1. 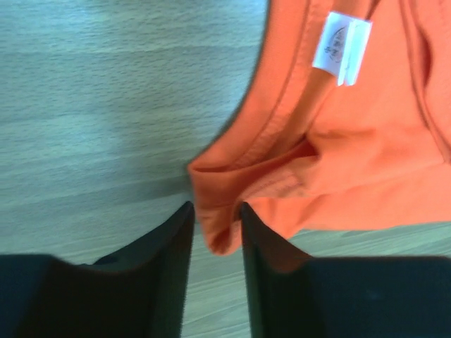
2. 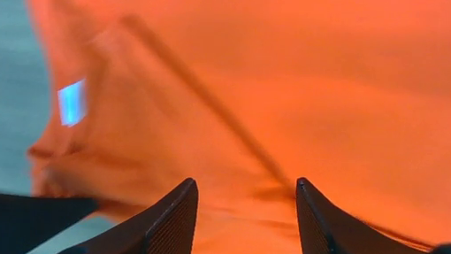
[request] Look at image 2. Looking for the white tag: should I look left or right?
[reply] left
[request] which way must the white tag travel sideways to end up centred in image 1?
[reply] left
